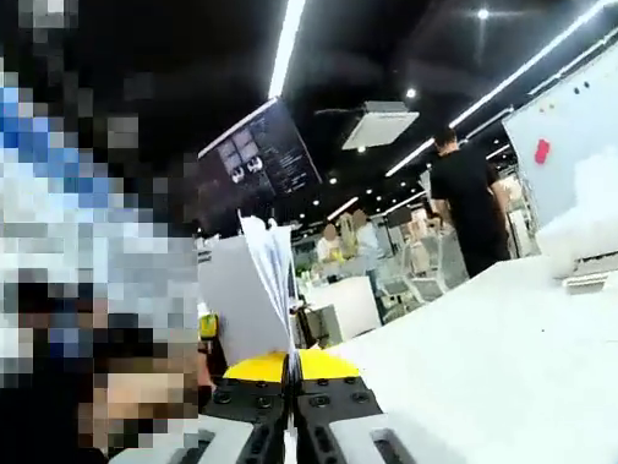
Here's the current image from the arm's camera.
The camera is separated from the surface at (x=356, y=113) by 2.96m.
The camera is separated from the surface at (x=241, y=31) by 1.63m.
The camera is separated from the surface at (x=459, y=105) by 3.27m.
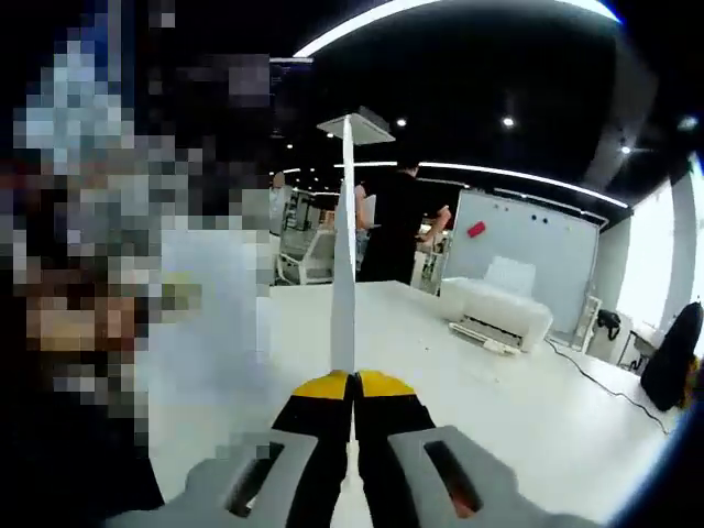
The camera is separated from the surface at (x=430, y=338) by 0.61m.
The camera is separated from the surface at (x=484, y=421) by 0.28m.
The camera is separated from the surface at (x=503, y=243) by 1.06m.
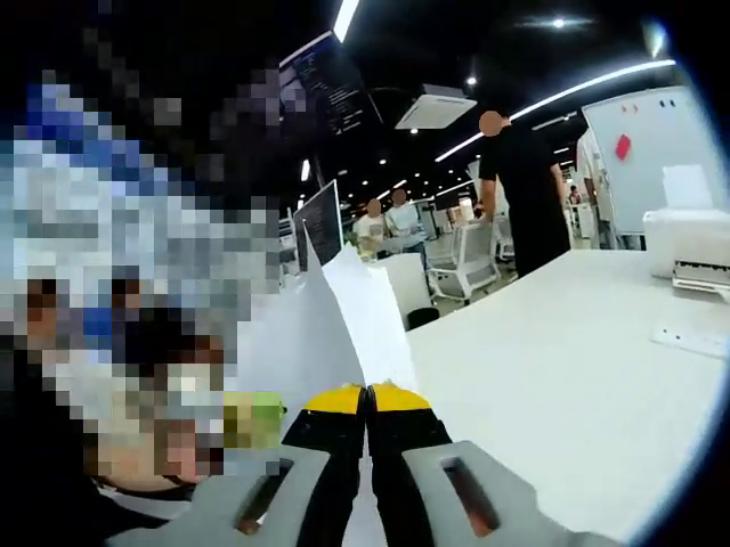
The camera is separated from the surface at (x=472, y=399) by 0.25m.
The camera is separated from the surface at (x=504, y=447) by 0.16m.
The camera is separated from the surface at (x=475, y=381) by 0.28m.
